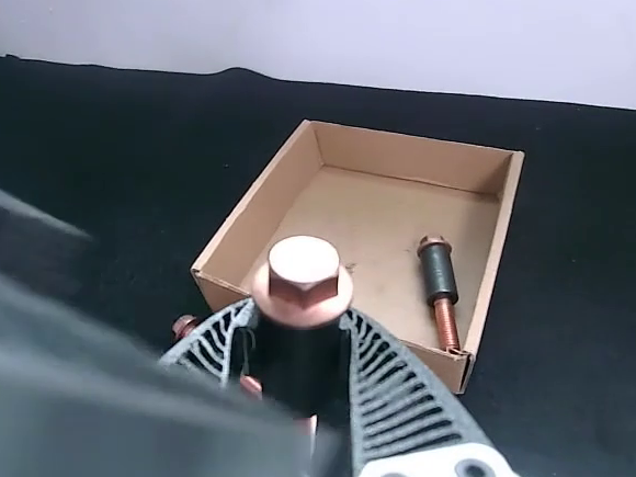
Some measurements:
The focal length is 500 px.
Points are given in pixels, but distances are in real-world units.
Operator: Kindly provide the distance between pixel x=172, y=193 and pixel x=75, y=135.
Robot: 15.7 centimeters
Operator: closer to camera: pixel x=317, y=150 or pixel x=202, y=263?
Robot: Pixel x=202, y=263
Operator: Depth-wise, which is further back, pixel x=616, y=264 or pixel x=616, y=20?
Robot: Pixel x=616, y=20
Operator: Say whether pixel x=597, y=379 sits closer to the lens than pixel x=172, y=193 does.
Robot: Yes
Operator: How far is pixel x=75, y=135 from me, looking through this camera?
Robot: 47.6 centimeters
